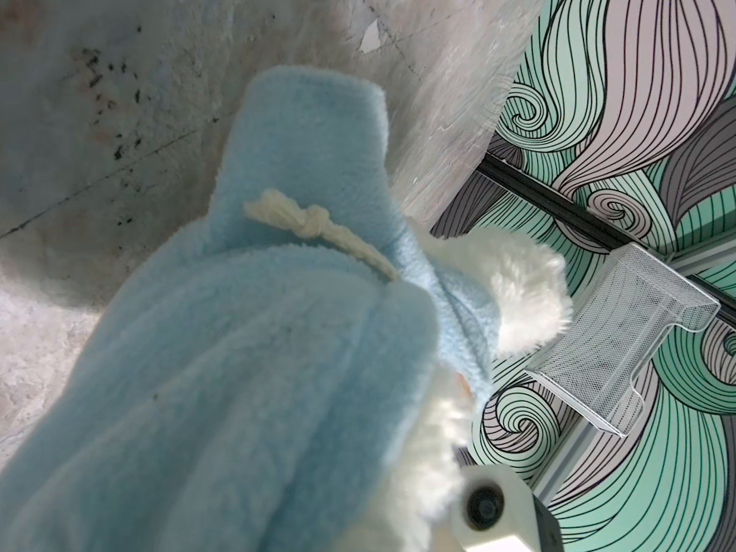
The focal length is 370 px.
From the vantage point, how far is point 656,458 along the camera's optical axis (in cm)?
73.5

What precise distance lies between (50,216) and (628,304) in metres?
0.825

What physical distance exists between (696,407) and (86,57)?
963mm

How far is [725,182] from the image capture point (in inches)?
23.30

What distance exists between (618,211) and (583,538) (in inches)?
21.55

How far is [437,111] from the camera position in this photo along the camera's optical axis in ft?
1.197

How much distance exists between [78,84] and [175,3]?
3.4 cm

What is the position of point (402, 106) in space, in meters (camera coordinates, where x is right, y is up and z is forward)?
(0.024, 0.118, 0.282)

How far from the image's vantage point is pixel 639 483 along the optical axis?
2.389ft

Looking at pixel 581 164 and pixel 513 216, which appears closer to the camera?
pixel 581 164

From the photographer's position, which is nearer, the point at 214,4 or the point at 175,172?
the point at 214,4

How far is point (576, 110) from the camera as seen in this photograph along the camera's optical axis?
2.076ft

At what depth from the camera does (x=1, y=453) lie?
0.443 feet

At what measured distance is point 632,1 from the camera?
46.9 cm

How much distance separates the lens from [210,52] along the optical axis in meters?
0.117

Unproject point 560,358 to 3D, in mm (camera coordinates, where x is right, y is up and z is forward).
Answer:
(326, -133, 703)

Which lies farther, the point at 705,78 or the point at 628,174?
the point at 628,174
